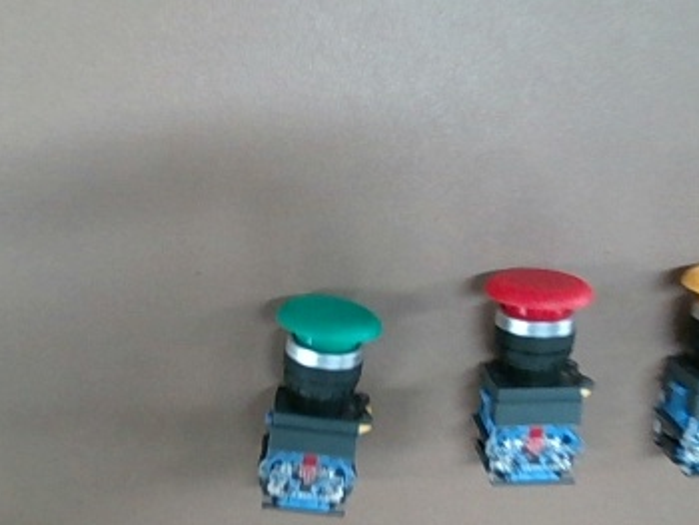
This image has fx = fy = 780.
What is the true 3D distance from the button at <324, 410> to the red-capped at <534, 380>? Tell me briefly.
Measured point to point, the button at <324, 410> and the red-capped at <534, 380> are 8 cm apart.
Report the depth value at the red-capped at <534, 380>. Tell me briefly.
From the viewpoint of this photo, the red-capped at <534, 380> is 28 cm away.
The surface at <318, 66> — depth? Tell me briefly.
The surface at <318, 66> has a depth from the camera of 28 cm.
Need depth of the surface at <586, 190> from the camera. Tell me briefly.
The range from the camera to the surface at <586, 190> is 29 cm.
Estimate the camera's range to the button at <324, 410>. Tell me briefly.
Looking through the camera, the button at <324, 410> is about 28 cm away.
